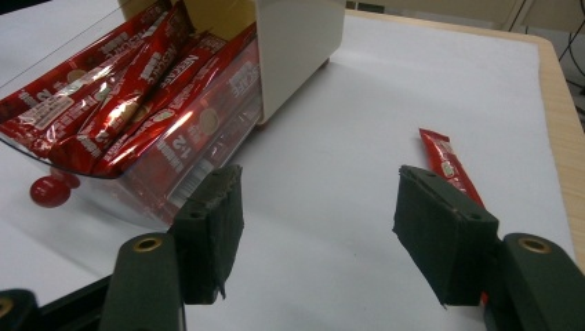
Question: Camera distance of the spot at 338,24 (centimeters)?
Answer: 29.1 centimeters

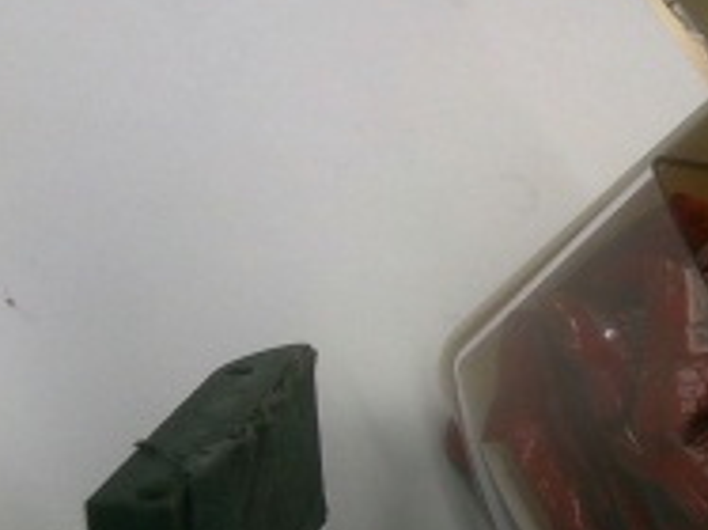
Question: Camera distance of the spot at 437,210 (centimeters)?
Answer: 23.0 centimeters

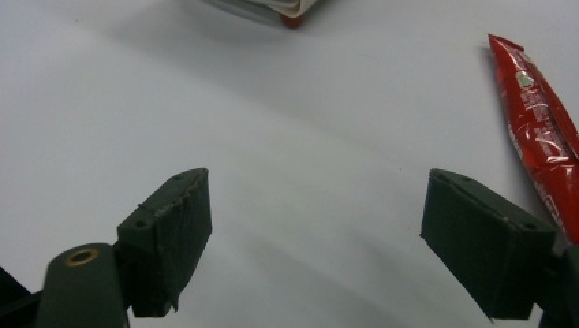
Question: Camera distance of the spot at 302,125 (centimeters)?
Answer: 16.0 centimeters

